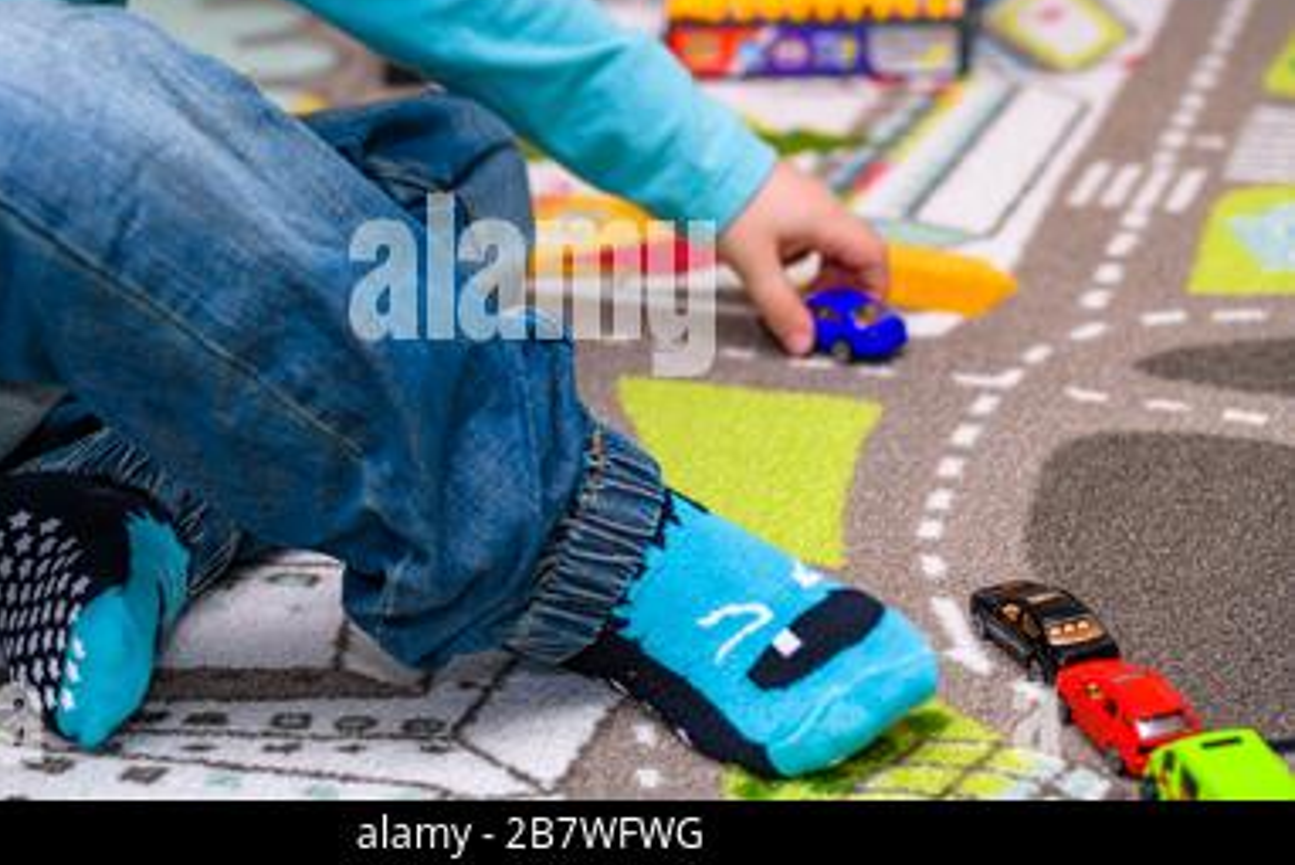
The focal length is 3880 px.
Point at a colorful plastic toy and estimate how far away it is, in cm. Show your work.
Position in the image: (1123, 710)
Edge pixels: (1059, 680), (1191, 734)
Span in pixels = sqrt((1191 - 1059)**2 + (734 - 680)**2) = 143 px
Actual span ~ 5.8 cm
Depth = focal length * actual span / span in pixels = 3880 * 5.8 / 143 = 157.4 cm
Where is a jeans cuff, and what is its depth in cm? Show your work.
Position in the image: (594, 551)
Edge pixels: (544, 659), (639, 449)
Span in pixels = sqrt((639 - 544)**2 + (659 - 449)**2) = 230 px
Actual span ~ 9.6 cm
Depth = focal length * actual span / span in pixels = 3880 * 9.6 / 230 = 161.9 cm
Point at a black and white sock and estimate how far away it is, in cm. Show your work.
Position in the image: (72, 591)
Edge pixels: (28, 473), (120, 724)
Span in pixels = sqrt((120 - 28)**2 + (724 - 473)**2) = 267 px
Actual span ~ 11.7 cm
Depth = focal length * actual span / span in pixels = 3880 * 11.7 / 267 = 170.0 cm
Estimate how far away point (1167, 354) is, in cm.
205.8
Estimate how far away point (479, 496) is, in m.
1.557
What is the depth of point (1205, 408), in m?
1.962
